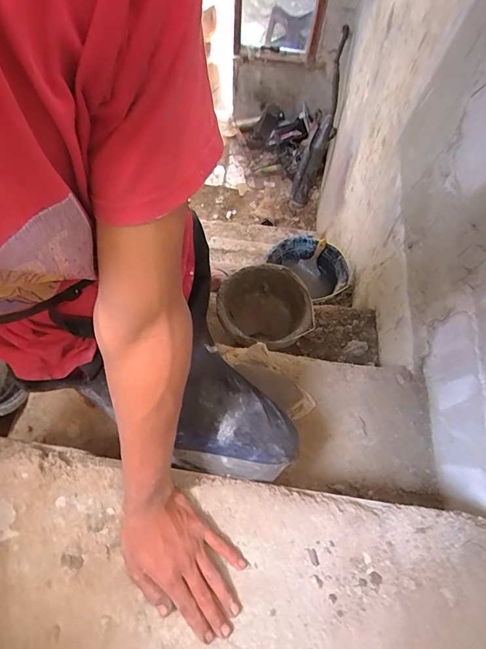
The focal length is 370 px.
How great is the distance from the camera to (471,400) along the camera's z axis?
659 mm

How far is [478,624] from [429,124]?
1084 mm

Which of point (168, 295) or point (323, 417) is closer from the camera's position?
point (168, 295)

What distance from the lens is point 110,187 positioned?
0.243 meters

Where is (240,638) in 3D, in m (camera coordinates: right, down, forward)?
(-0.004, 0.378, 0.442)

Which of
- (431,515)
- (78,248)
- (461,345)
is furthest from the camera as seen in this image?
(461,345)

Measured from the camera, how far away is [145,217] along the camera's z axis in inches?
10.13

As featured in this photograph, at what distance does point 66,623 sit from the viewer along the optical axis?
44.1 cm

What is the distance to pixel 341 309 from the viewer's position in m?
1.169

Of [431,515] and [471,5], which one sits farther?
[471,5]

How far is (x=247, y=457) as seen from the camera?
0.517 m

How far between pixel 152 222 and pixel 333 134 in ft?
8.263

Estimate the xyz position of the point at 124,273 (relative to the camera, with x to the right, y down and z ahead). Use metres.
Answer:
(-0.093, -0.040, 0.288)

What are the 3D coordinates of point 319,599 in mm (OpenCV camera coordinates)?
(96, 344, 459)

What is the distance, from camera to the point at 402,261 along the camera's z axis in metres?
0.997

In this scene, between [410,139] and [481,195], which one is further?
[410,139]

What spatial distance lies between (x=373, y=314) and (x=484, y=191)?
49.9cm

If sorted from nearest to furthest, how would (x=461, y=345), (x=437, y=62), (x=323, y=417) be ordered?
(x=461, y=345), (x=323, y=417), (x=437, y=62)

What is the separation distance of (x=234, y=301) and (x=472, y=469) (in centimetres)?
69.4

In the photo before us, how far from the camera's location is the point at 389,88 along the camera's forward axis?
1.367 metres

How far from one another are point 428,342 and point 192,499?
607 millimetres

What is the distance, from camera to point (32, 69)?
17.4 centimetres

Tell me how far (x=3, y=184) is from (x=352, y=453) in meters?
0.741
